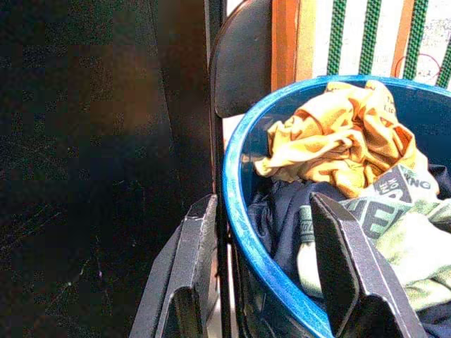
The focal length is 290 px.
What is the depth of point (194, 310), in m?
0.07
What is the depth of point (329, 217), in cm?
9.0
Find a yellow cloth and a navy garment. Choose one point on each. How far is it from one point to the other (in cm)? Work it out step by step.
Yellow cloth: pixel (345, 137), depth ≈ 27.9 cm
Navy garment: pixel (273, 210), depth ≈ 28.4 cm
Difference across the image ≈ 10.0 cm
Depth difference = 28.4 - 27.9 = 0.5 cm
Straight-line distance = √(difference across the image² + depth difference²) = √(10.0² + 0.5²) = 10.0 cm
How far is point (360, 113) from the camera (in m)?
0.28
